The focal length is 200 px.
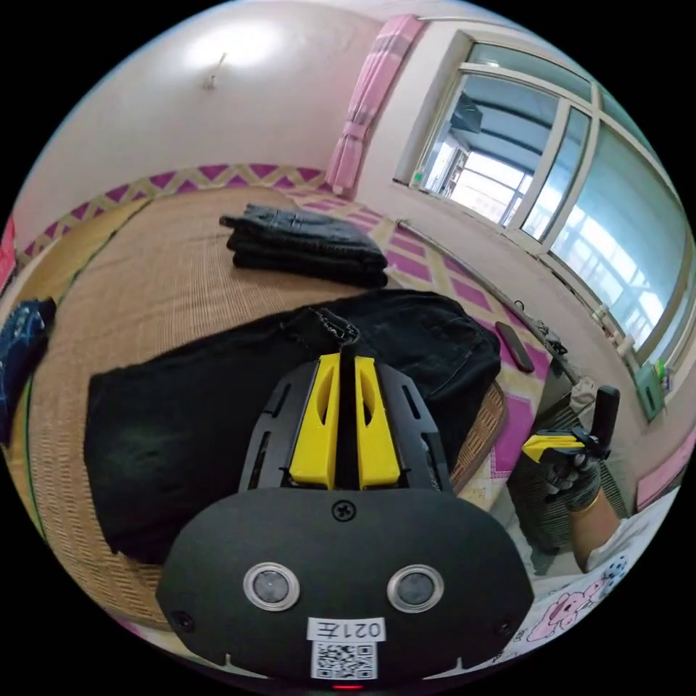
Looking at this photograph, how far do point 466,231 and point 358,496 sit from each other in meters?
1.26

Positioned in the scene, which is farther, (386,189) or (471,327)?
(386,189)

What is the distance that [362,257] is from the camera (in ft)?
1.46

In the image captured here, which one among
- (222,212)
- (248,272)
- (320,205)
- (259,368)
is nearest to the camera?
(259,368)

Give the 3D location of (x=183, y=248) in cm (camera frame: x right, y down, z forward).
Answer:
(-48.6, -30.8, 42.2)

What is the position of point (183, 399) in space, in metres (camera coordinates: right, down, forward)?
(-0.205, 0.054, 0.195)

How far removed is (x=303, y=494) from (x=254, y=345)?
25.8cm

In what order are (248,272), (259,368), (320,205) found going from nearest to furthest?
(259,368) → (248,272) → (320,205)

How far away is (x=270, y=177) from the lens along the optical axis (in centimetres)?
125.0

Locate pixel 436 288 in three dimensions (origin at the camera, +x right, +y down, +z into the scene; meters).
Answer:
(0.282, -0.220, 0.628)

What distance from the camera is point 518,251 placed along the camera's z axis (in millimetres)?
725

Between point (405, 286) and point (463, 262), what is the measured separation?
59.6cm

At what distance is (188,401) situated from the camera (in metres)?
0.20

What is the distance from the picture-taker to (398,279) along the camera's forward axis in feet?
1.92

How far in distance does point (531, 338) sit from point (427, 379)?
76.5 cm

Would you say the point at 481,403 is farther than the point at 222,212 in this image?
No

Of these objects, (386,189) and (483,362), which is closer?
(483,362)

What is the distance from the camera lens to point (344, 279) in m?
0.46

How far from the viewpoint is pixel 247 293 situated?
360 millimetres

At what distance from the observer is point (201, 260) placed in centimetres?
40.1

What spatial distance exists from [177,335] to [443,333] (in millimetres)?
489

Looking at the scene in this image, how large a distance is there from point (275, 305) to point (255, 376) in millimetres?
165

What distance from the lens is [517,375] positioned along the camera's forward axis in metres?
0.45
